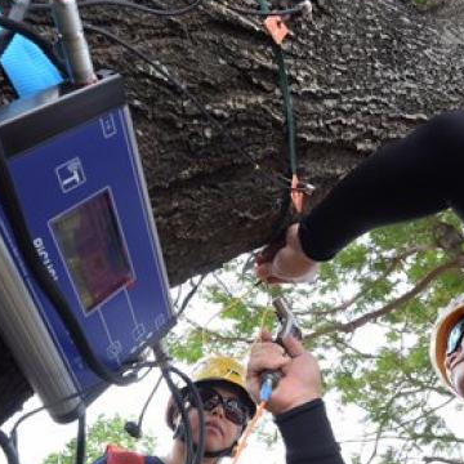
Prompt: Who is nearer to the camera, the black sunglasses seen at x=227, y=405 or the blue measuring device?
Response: The blue measuring device.

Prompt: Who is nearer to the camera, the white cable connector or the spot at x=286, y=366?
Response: The white cable connector.

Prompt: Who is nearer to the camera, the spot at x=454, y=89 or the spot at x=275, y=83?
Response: The spot at x=275, y=83.

